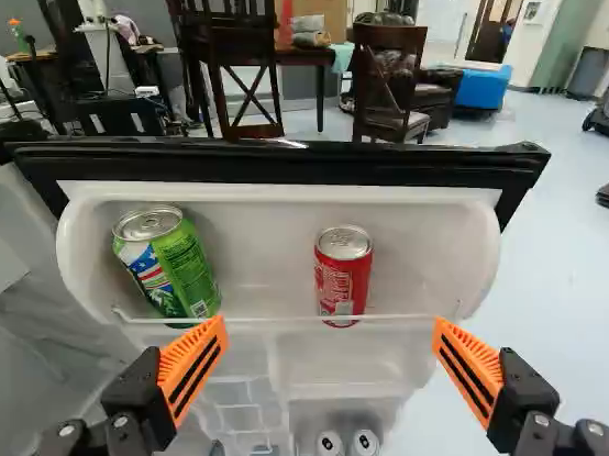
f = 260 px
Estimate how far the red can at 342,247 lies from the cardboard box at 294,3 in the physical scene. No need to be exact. About 2288 millimetres
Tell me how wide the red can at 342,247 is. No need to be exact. About 50 millimetres
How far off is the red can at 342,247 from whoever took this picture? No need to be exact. About 239 millimetres
